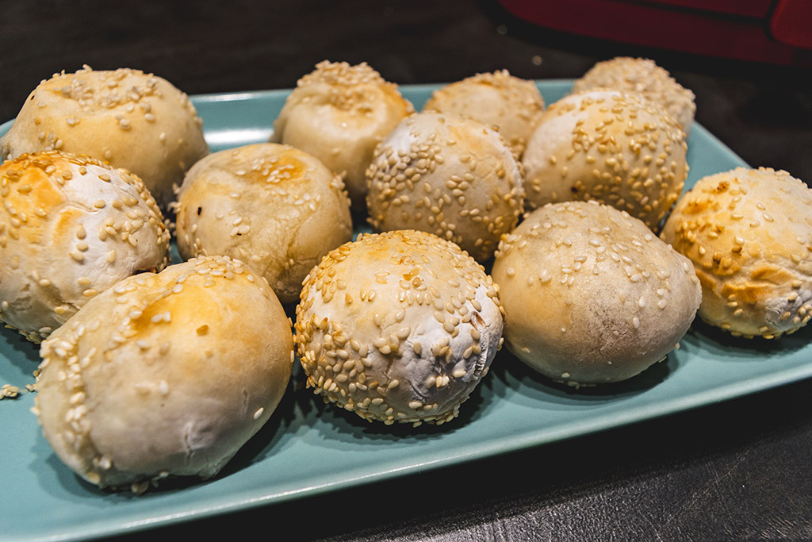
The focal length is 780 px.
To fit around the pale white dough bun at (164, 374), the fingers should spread 62 mm.
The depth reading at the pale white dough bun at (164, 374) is 175 mm.
